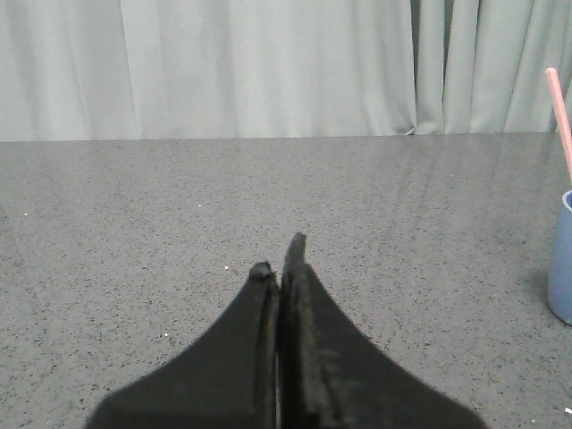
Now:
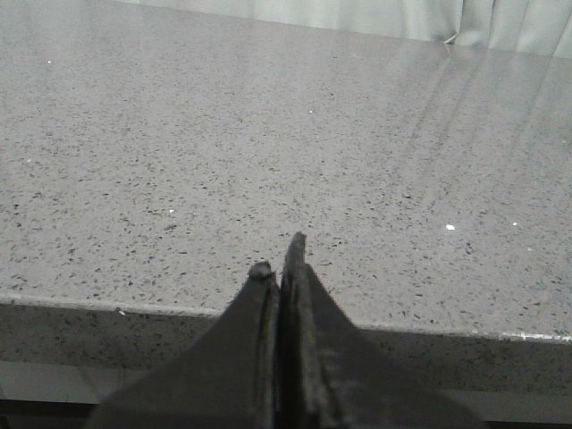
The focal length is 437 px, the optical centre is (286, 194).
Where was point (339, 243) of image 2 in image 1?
hidden
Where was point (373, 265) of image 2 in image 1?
hidden
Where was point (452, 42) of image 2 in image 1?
[413, 133]
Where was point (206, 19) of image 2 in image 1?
[198, 147]
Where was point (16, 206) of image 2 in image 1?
[82, 399]
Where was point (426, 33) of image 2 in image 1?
[389, 128]
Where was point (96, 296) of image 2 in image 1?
out of view
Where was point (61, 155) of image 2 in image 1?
[104, 340]
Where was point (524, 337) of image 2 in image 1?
out of view
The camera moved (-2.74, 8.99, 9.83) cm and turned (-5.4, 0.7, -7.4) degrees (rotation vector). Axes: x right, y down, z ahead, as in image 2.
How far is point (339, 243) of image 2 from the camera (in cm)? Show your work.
Match in image 1: hidden, so can't triangulate
Depth ≈ 23.2 cm
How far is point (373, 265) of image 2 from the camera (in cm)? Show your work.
Match in image 1: hidden, so can't triangulate
Depth ≈ 22.0 cm
